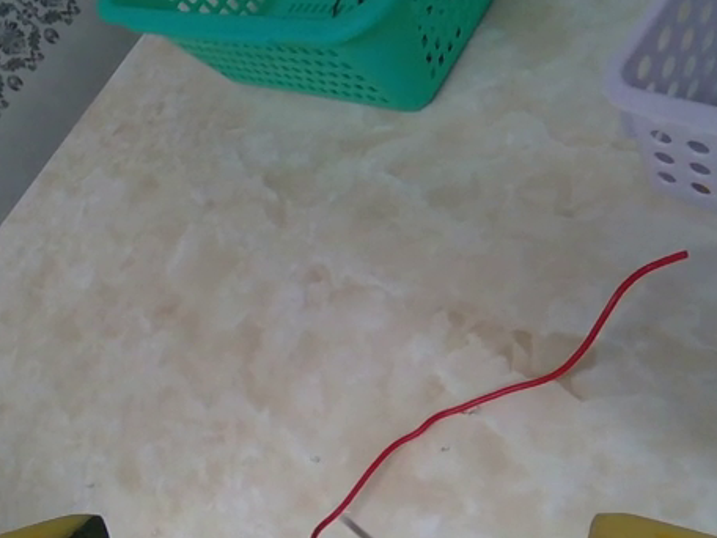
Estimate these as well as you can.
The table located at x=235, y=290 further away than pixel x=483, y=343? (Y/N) Y
